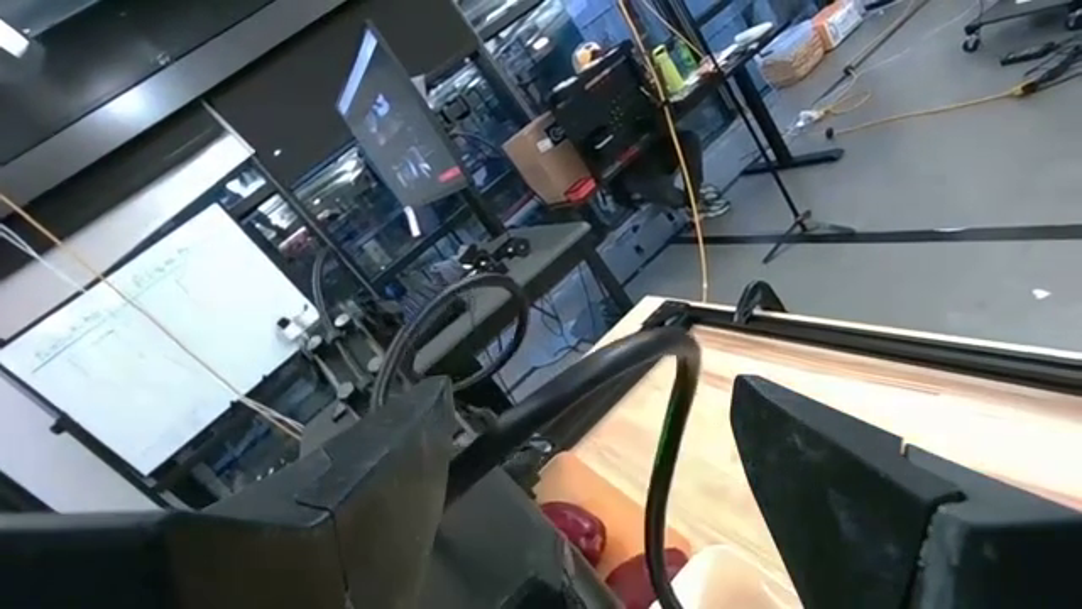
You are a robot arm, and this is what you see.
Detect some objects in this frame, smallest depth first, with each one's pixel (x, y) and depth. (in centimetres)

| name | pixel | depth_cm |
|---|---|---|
| black desk | [557, 251] | 111.2 |
| black monitor | [394, 127] | 116.8 |
| cardboard box | [545, 159] | 255.2 |
| black tripod stand | [802, 222] | 281.0 |
| whiteboard | [98, 361] | 285.4 |
| green bottle | [683, 54] | 309.4 |
| cardboard box | [797, 51] | 425.8 |

